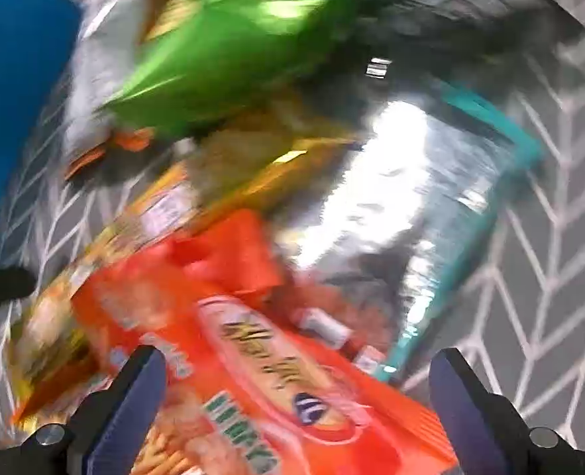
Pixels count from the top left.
**Question:** Which is at less depth: the spot at x=8, y=360 or the spot at x=320, y=405?
**Answer:** The spot at x=320, y=405.

**Question:** From this vantage point, how far off is the spot at x=509, y=183?
**Answer:** 15.9 cm.

**Question:** distance from camera to the spot at x=392, y=391?
**Answer:** 15.2 cm.

**Question:** Any idea how far the spot at x=509, y=183 is from the spot at x=464, y=192?
**Answer:** 2.1 cm.

**Question:** How distant is the spot at x=392, y=391 from the spot at x=320, y=405?
**Answer:** 2.9 cm.

